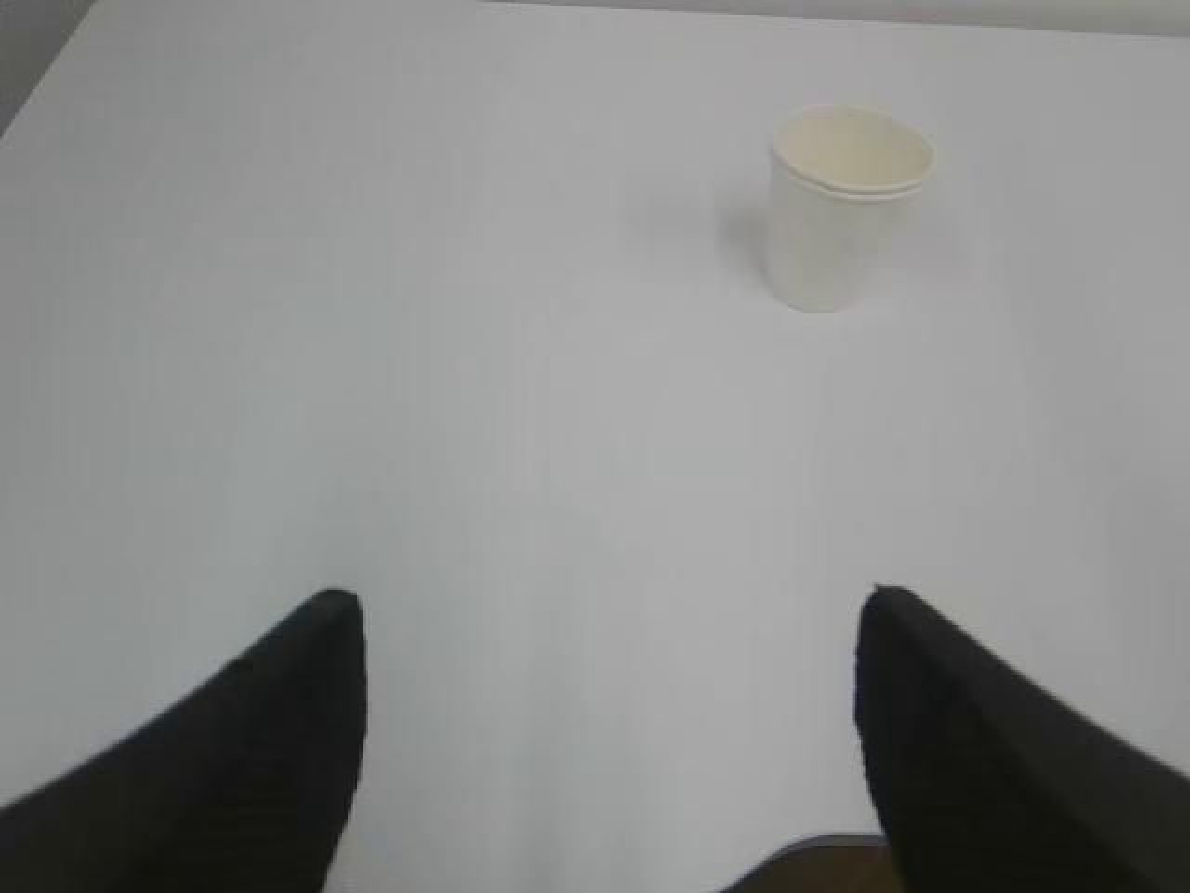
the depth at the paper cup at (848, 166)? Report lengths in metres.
roughly 0.477 m
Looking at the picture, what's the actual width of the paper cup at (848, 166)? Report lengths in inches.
roughly 2.6 in
